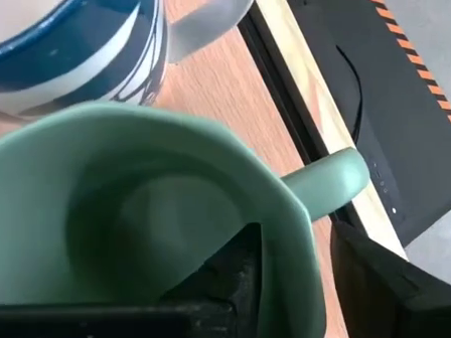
Exchanging the handle at (216, 17) with the mug at (42, 54), does the handle at (216, 17) travel toward the image's left or right side? Answer: left
With only the camera's flash lighting them and equally reflective surfaces, which should I tell someone will look brighter, the mug at (42, 54) or the handle at (216, 17)? Answer: the mug
Which is horizontally closer to the image's left edge, the mug at (42, 54) or the handle at (216, 17)? Answer: the mug
If pixel size alone were used to judge real size, would that method underestimate or overestimate the handle at (216, 17) relative to the mug at (42, 54)? Answer: underestimate
